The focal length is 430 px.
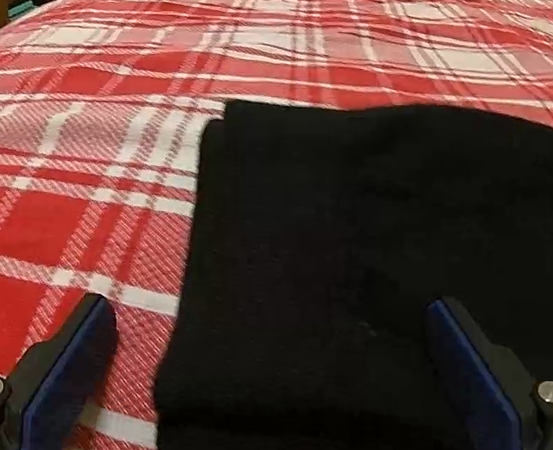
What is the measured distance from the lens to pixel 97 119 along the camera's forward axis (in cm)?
17.9

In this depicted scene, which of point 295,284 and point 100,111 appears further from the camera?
point 100,111

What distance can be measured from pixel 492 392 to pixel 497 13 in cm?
50.7

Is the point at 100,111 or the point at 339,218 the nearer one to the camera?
the point at 339,218

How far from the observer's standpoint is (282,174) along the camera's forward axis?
14.2cm

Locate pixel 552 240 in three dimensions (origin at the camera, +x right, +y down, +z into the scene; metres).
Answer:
(0.093, 0.007, 0.126)

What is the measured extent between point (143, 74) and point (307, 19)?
194mm

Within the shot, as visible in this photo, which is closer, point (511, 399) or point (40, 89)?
point (511, 399)

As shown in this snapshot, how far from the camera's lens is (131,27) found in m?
0.318

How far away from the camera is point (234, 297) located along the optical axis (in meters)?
0.112

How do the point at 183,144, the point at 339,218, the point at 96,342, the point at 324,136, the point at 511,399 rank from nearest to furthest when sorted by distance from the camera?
the point at 511,399 → the point at 96,342 → the point at 339,218 → the point at 324,136 → the point at 183,144

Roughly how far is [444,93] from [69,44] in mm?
265

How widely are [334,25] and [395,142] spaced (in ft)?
0.798

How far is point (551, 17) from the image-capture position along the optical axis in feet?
1.462

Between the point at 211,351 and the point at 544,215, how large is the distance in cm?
11.8

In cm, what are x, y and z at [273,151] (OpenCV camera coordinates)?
(-0.1, -2.5, 14.8)

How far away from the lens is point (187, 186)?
160 mm

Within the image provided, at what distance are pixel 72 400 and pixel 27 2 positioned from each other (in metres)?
2.290

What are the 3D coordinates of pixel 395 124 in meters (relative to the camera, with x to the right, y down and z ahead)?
(0.044, -0.036, 0.152)

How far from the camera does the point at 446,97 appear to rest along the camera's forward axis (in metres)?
0.234

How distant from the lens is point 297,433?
9.0 centimetres

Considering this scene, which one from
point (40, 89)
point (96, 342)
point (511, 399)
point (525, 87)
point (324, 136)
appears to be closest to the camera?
point (511, 399)

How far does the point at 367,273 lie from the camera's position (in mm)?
118
